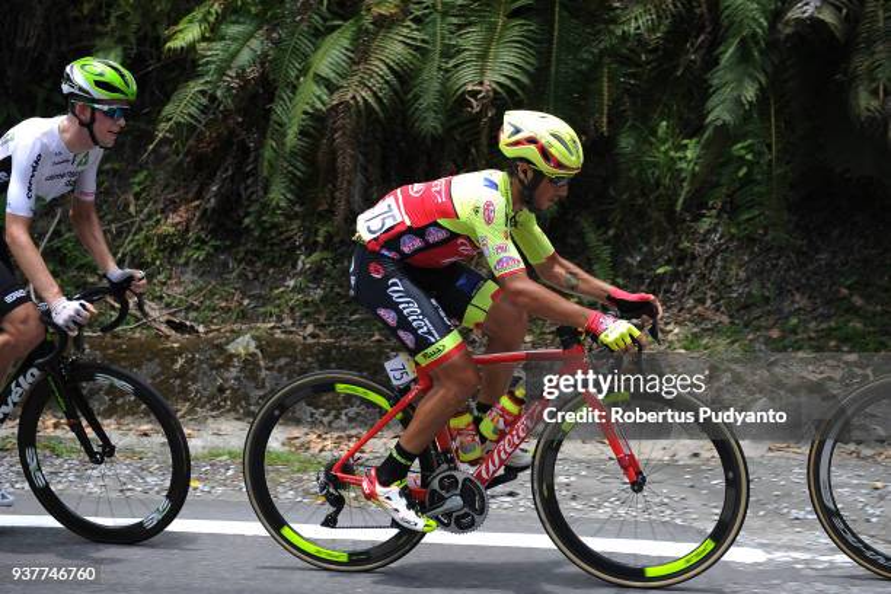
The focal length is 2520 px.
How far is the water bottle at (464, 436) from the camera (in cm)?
1046.9
